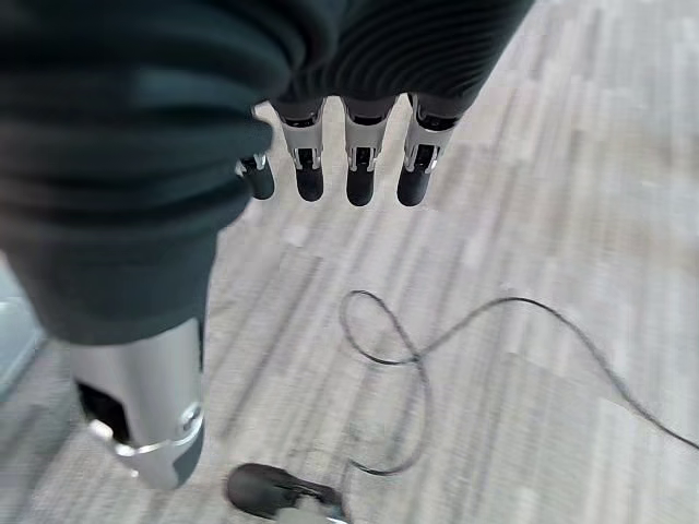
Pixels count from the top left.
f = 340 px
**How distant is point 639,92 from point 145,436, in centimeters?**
140.5 centimeters

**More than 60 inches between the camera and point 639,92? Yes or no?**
No

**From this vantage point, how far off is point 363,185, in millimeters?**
175 millimeters

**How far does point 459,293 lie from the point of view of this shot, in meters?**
0.706 meters

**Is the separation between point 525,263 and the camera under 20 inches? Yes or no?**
No

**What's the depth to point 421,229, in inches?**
29.3 inches

